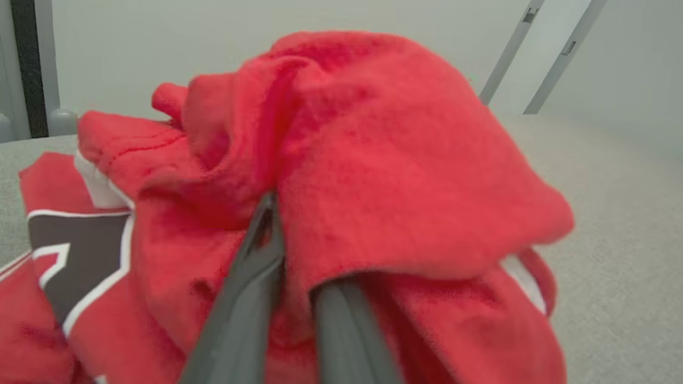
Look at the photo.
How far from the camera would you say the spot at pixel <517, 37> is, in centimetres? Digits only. 103.4
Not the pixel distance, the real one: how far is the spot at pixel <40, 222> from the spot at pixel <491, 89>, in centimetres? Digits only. 119.6
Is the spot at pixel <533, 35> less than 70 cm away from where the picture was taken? No
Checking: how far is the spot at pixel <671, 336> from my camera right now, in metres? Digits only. 0.252
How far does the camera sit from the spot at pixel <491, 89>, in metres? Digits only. 1.132
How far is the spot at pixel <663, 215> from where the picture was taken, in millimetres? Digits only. 412
